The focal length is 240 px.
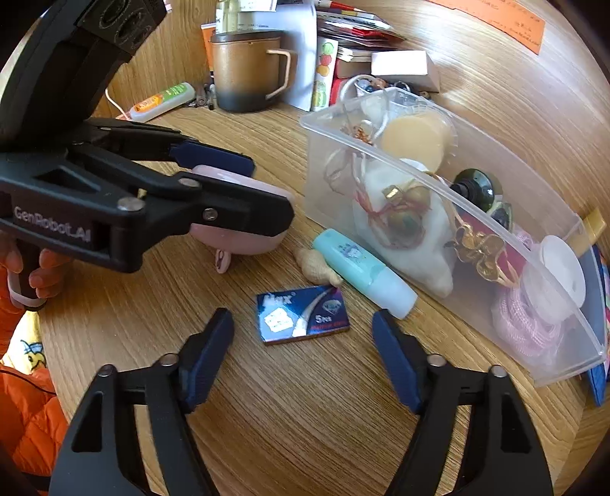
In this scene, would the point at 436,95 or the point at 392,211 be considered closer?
the point at 392,211

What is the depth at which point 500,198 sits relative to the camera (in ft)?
0.464

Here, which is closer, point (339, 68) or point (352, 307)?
point (352, 307)

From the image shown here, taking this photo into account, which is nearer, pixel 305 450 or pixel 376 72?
pixel 305 450

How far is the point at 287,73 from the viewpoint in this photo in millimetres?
209

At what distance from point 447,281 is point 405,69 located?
0.231 m

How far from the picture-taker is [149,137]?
10.6 centimetres

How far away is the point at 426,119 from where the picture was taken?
144 millimetres

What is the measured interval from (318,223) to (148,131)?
12.7 centimetres

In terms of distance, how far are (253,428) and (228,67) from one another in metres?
0.329

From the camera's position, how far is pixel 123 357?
98 millimetres

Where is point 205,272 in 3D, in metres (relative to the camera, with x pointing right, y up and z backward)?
(-0.058, -0.011, -0.134)

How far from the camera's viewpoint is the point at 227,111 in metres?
0.263

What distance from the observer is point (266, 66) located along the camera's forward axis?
0.209 meters

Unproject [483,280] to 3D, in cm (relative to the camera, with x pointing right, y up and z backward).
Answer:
(9.4, -1.3, -9.5)

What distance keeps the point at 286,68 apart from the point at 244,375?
0.310 m

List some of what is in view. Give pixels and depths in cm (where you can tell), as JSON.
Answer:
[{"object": "teal tube", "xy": [362, 273], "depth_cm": 12.9}, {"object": "beige figurine", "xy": [316, 265], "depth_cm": 13.3}, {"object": "power strip", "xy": [159, 101], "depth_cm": 24.7}, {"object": "clear plastic bin", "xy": [572, 366]}, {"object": "small blue box", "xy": [300, 315], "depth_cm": 12.0}]

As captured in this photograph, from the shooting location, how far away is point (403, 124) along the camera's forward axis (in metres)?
0.145
